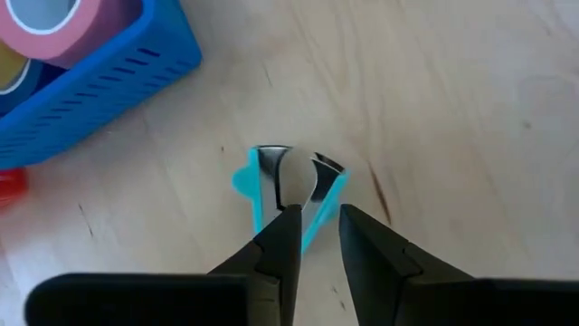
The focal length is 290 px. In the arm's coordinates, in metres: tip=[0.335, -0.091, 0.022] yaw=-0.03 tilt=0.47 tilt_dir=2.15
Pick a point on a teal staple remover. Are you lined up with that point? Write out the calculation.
Teal staple remover: pixel (256, 179)
Spot straight below the gripper: (329, 210)
Gap right in the image ~ -0.033 m
Gap up in the image ~ 0.014 m
Image right, in the arm's axes = (cos(yaw), sin(yaw)) = (cos(-0.03), sin(-0.03)) = (1.000, -0.030)
Image up, in the arm's axes = (-sin(yaw), cos(yaw)) = (0.030, 1.000)
Move = gap right * image right + gap up * image up = -0.033 * (1.000, -0.030) + 0.014 * (0.030, 1.000) = (-0.033, 0.015) m
Goal = tip + move = (0.335, -0.091) + (-0.033, 0.015) = (0.302, -0.076) m
Length of the move = sqrt((-0.033)**2 + 0.015**2) = 0.036 m
Lined up (within 0.02 m)? 0.036 >= 0.02, so no
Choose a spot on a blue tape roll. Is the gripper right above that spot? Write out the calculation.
Blue tape roll: pixel (39, 73)
Spot straight below the gripper: (329, 210)
Gap right in the image ~ -0.141 m
Gap up in the image ~ 0.067 m
Image right, in the arm's axes = (cos(yaw), sin(yaw)) = (cos(-0.03), sin(-0.03)) = (1.000, -0.030)
Image up, in the arm's axes = (-sin(yaw), cos(yaw)) = (0.030, 1.000)
Move = gap right * image right + gap up * image up = -0.141 * (1.000, -0.030) + 0.067 * (0.030, 1.000) = (-0.139, 0.071) m
Goal = tip + move = (0.335, -0.091) + (-0.139, 0.071) = (0.196, -0.020) m
Length of the move = sqrt((-0.139)**2 + 0.071**2) = 0.156 m
Lined up (within 0.02 m)? 0.156 >= 0.02, so no
